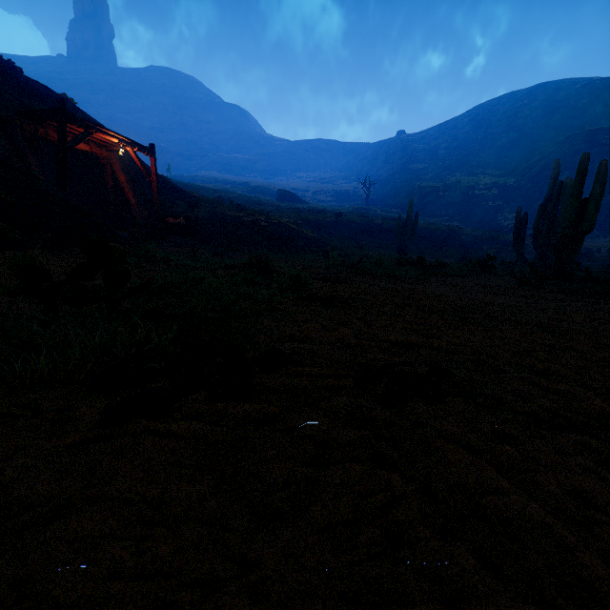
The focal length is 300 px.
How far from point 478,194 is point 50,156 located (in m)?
56.6

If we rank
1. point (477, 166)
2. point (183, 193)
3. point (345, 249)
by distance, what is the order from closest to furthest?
point (345, 249) → point (183, 193) → point (477, 166)

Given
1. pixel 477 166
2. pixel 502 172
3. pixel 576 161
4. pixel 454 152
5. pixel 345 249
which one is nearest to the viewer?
pixel 345 249

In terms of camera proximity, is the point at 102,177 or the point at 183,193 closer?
the point at 102,177

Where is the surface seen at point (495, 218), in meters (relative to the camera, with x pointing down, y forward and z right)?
(-12.59, 44.53, 27.76)

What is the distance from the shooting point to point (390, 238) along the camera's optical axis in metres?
30.5

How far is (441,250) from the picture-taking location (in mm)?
28562

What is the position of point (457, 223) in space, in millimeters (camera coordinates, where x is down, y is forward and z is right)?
(-12466, 46656, 23401)

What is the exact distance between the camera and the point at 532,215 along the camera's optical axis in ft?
139

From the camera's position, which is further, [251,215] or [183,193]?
[183,193]

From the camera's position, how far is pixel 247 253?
52.9 ft

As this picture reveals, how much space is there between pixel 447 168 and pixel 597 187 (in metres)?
69.0

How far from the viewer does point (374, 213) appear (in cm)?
5038

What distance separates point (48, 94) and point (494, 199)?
55682mm

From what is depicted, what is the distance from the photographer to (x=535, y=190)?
4684 centimetres

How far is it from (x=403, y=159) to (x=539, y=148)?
1122 inches

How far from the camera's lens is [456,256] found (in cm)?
2531

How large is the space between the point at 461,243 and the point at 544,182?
30852 millimetres

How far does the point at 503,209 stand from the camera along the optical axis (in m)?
46.7

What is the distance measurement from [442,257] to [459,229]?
12.6 m

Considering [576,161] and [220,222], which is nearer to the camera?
[220,222]

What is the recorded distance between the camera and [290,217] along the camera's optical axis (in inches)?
1140

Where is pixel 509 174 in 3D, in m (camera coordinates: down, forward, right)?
(-24.87, 58.31, 39.09)
